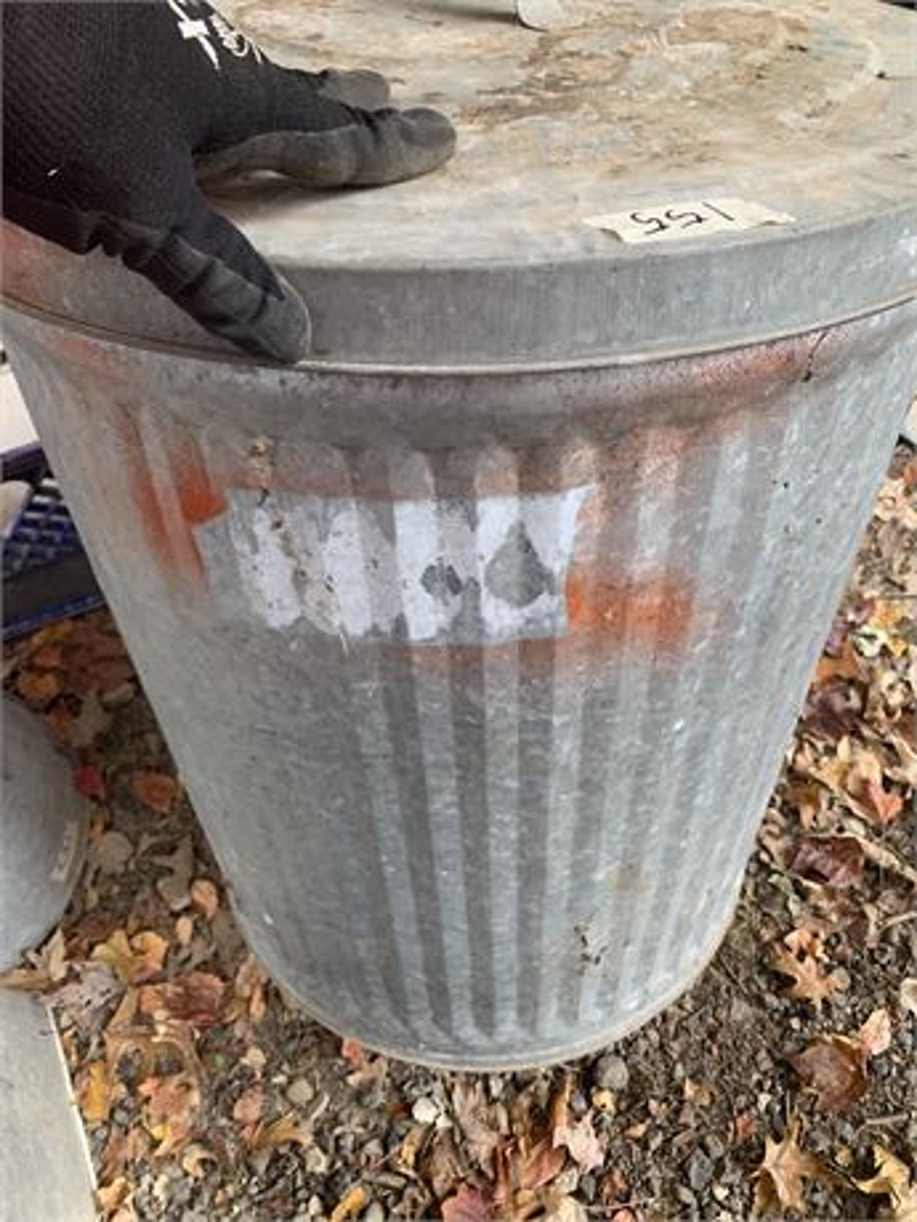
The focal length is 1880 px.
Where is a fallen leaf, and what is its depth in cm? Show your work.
Location: (785, 1172)
Edges: (769, 1212), (798, 1119)
Apparent span = sqrt((798 - 769)^2 + (1212 - 1119)^2) = 97 px
Physical span ≈ 6.9 cm
Distance from the camera = focal length * physical span / apparent span = 1880 * 6.9 / 97 = 133.7 cm
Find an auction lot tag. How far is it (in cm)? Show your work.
Location: (687, 219)
Edges: (588, 224), (790, 216)
Apparent span = sqrt((790 - 588)^2 + (224 - 216)^2) = 202 px
Physical span ≈ 9.6 cm
Distance from the camera = focal length * physical span / apparent span = 1880 * 9.6 / 202 = 89.3 cm
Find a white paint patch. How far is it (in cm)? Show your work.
Location: (397, 564)
Edges: (205, 561), (567, 569)
Apparent span = sqrt((567 - 205)^2 + (569 - 561)^2) = 362 px
Physical span ≈ 18.7 cm
Distance from the camera = focal length * physical span / apparent span = 1880 * 18.7 / 362 = 97.1 cm
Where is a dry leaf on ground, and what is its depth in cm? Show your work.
Location: (843, 1063)
Edges: (814, 1090), (889, 1016)
Apparent span = sqrt((889 - 814)^2 + (1090 - 1016)^2) = 105 px
Physical span ≈ 7.8 cm
Distance from the camera = focal length * physical span / apparent span = 1880 * 7.8 / 105 = 139.7 cm
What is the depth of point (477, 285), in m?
0.872
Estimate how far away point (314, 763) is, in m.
1.089
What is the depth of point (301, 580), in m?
0.992
